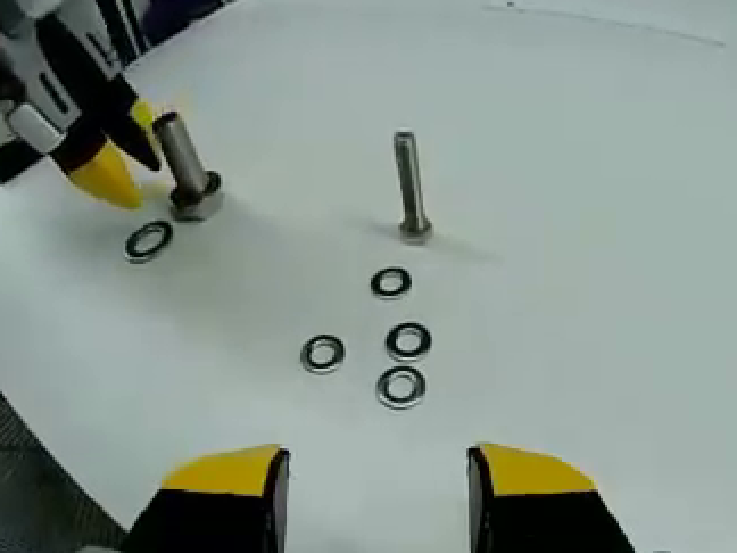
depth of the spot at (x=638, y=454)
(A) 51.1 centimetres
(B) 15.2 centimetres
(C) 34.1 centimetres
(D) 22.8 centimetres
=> B
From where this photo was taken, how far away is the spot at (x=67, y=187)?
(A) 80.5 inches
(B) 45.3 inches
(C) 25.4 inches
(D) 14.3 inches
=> D
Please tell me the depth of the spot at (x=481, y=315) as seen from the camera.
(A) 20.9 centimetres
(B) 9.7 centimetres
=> A
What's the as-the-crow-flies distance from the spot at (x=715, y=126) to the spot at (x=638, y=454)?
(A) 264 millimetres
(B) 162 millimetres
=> A
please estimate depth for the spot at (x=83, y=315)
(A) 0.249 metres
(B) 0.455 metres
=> A
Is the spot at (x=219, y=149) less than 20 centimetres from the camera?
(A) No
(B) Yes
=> A
